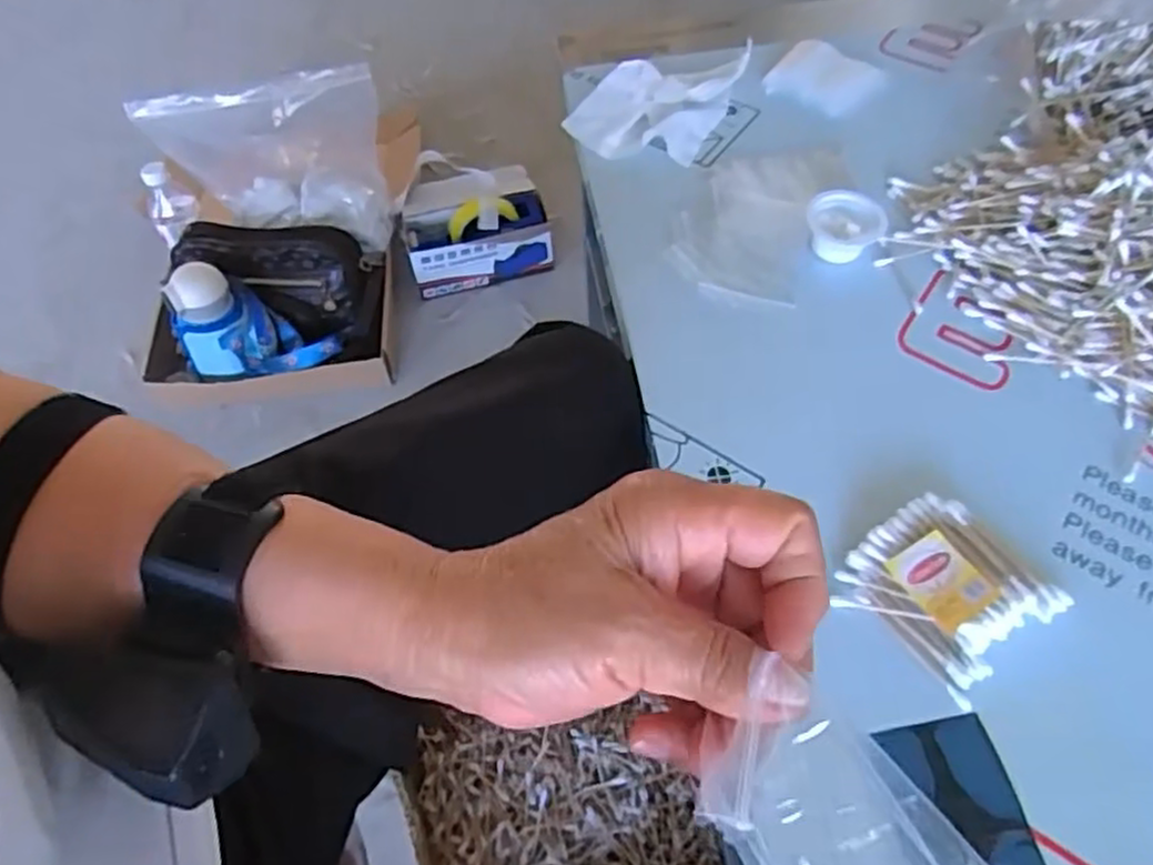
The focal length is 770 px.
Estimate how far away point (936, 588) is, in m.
0.396
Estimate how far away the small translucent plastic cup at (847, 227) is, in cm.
56.1
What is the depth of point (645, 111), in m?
0.635
